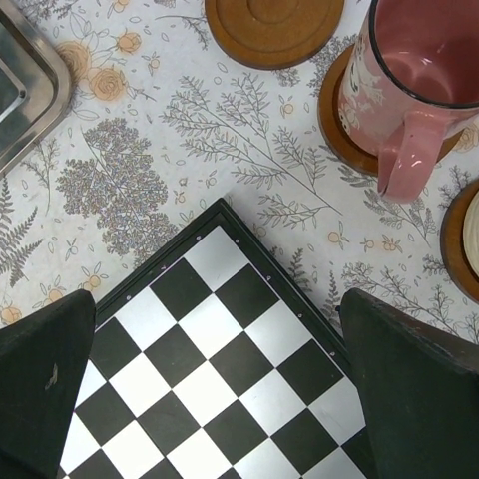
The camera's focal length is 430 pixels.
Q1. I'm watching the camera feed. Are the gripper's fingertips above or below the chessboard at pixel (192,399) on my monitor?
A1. above

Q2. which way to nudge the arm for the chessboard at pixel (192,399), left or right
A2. left

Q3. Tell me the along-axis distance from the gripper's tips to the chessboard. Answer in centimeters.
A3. 3.6cm

